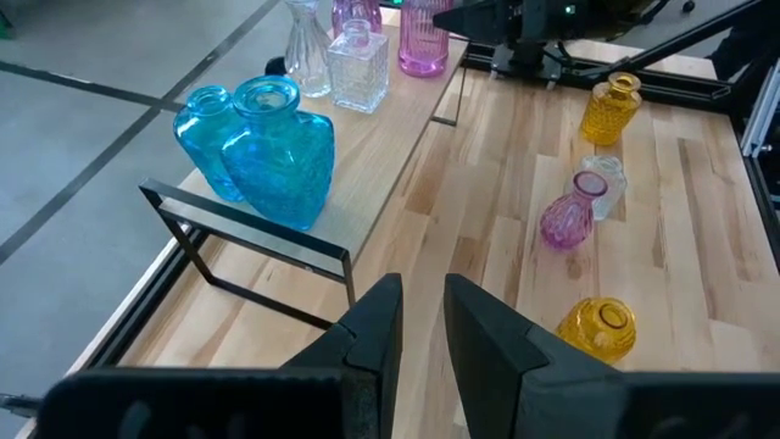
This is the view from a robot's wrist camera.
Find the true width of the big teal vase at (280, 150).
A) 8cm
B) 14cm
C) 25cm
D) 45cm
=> A)
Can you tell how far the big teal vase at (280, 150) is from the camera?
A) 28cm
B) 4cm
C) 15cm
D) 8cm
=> A)
